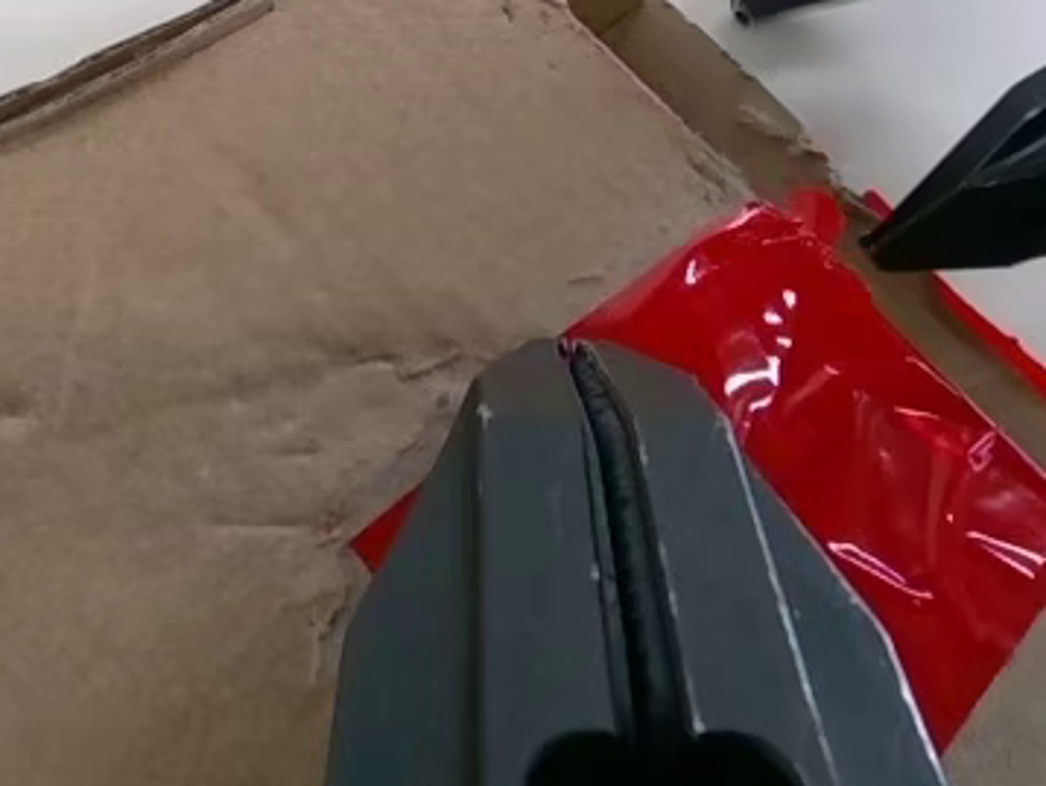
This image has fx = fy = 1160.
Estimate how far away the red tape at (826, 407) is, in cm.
10.7
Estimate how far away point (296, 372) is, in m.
0.103
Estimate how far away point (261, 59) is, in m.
0.123
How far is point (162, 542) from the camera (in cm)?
9.2
